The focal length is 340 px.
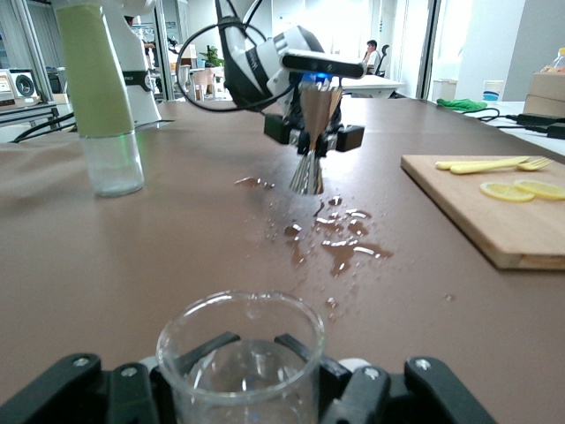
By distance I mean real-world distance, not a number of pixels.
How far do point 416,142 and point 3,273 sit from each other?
738 mm

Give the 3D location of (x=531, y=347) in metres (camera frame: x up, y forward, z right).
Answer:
(-0.087, 0.219, 0.160)

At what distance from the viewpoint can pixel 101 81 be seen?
0.428m

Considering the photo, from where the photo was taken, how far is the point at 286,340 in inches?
5.37

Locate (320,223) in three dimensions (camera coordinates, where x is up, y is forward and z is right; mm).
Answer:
(-12, 388, 41)

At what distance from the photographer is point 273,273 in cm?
30.0

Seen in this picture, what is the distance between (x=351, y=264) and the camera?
312 millimetres

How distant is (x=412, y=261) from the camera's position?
314 millimetres

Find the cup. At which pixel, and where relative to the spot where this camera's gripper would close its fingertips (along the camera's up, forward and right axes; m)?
(240,354), offset (0.004, -0.029, -0.007)

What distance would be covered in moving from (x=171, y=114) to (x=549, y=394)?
1257 millimetres

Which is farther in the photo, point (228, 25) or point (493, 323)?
point (228, 25)

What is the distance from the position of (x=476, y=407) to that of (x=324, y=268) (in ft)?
0.717

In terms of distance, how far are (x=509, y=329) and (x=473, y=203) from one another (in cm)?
18.9

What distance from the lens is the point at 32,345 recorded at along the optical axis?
22.6 centimetres

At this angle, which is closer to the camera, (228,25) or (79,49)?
(79,49)

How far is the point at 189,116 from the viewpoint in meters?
1.170

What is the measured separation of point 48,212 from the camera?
1.414 ft

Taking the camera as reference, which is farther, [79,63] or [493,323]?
[79,63]

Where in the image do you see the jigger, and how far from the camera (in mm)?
(309, 169), 409 mm
